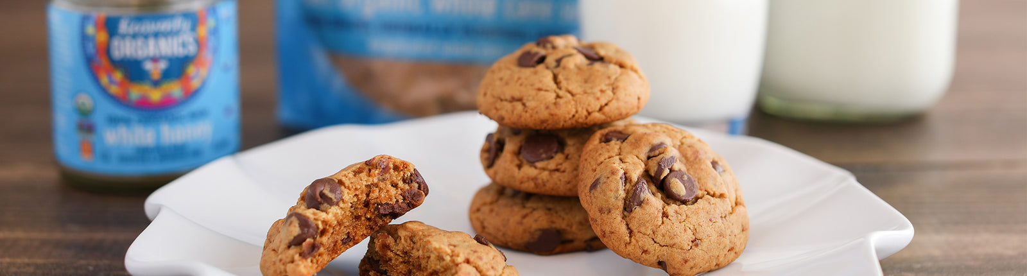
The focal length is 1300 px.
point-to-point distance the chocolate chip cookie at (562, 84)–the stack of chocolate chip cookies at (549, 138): 23 millimetres
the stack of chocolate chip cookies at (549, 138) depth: 459 millimetres
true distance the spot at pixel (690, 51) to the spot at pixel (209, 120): 212 millimetres
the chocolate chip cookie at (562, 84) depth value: 446 millimetres
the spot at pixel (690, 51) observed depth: 582 millimetres
